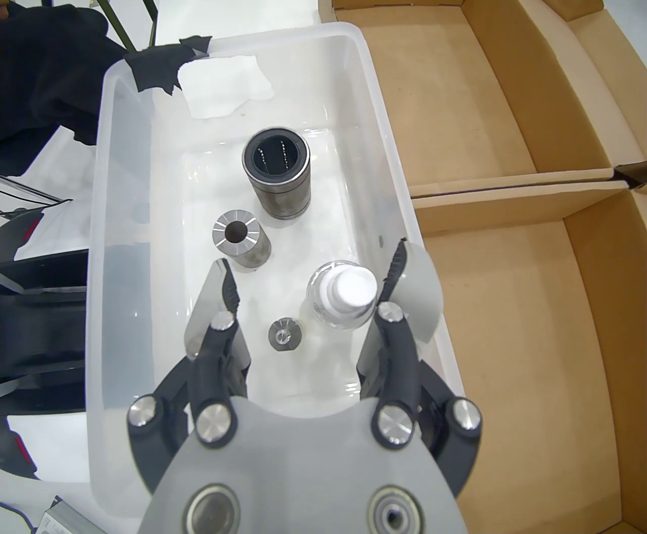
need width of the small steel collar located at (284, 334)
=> around 0.024 meters
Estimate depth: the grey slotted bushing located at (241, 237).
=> around 0.199 meters
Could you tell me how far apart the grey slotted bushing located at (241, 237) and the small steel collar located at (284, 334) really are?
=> around 0.086 meters
